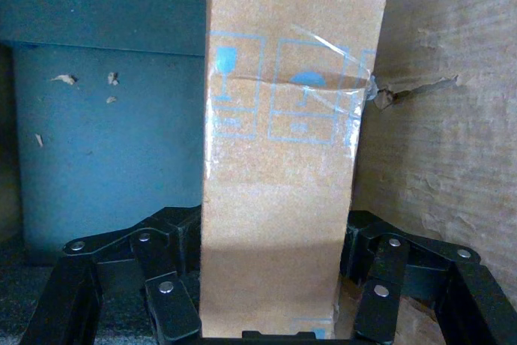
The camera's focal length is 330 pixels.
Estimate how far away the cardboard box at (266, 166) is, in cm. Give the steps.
Actual size ≈ 5.1 cm
Endpoints: (204, 165), (352, 169)
Size in the image = √((352 − 204)² + (169 − 165)²) = 148 px
Distance from the camera = focal length × actual size ÷ size in the image = 330 × 5.1 ÷ 148 = 11.4 cm
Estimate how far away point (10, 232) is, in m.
0.317
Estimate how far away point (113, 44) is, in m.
0.228
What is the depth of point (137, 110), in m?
0.266
